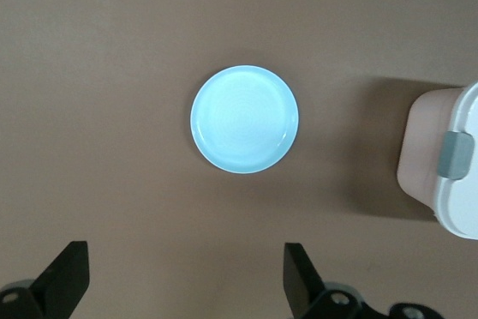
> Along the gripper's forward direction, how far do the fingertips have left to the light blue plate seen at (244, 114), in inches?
16.7 in ahead.
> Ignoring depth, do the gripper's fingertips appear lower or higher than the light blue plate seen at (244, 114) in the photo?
The gripper's fingertips are lower in the photo.
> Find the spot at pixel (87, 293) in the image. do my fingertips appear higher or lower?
In the image, the fingertips appear higher than the spot at pixel (87, 293).
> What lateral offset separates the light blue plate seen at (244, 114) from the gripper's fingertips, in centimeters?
I'd say 7.6 cm right.
